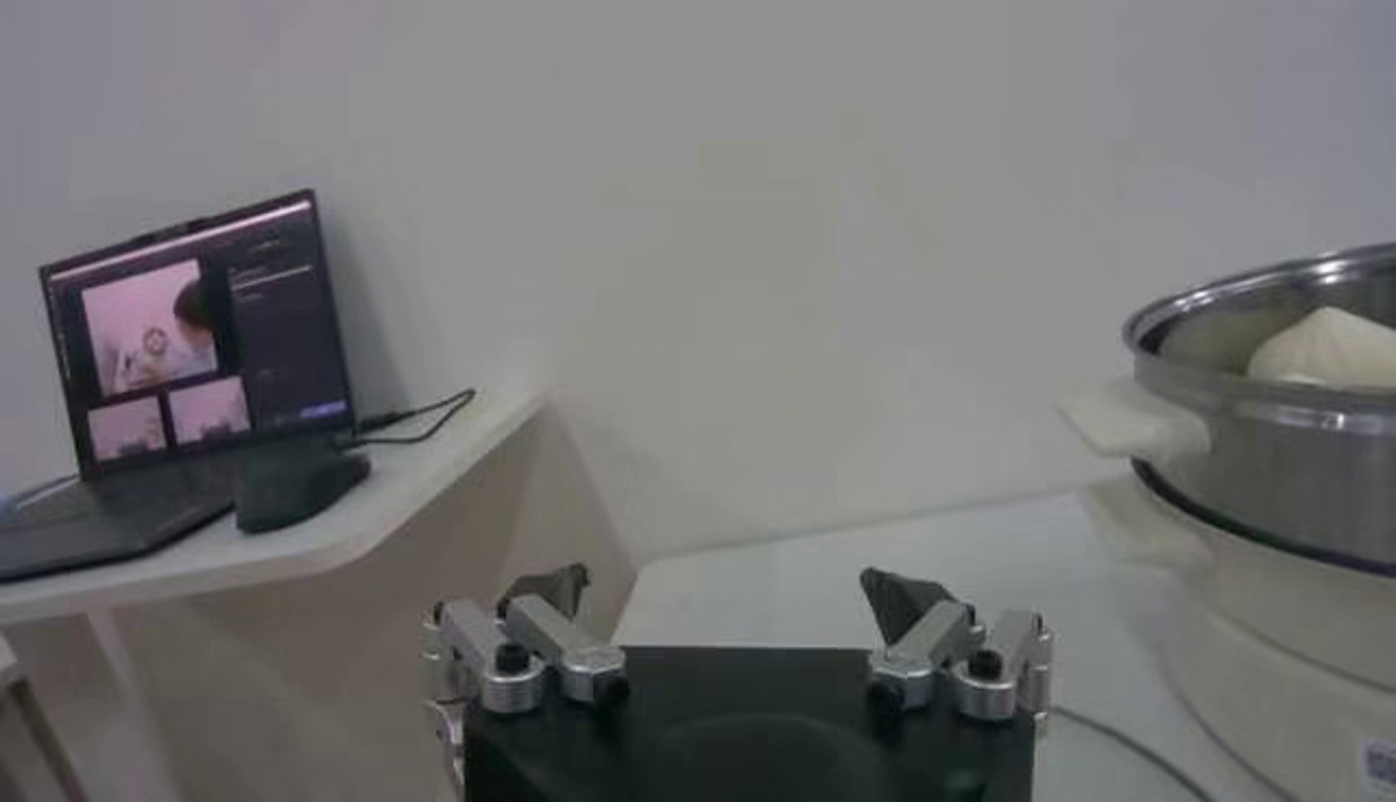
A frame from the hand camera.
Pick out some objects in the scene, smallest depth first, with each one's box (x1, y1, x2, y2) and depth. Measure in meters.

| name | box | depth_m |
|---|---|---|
| electric steamer pot | [1062, 244, 1396, 689] | 0.296 |
| black computer mouse | [236, 449, 371, 534] | 0.497 |
| black laptop | [0, 190, 353, 582] | 0.759 |

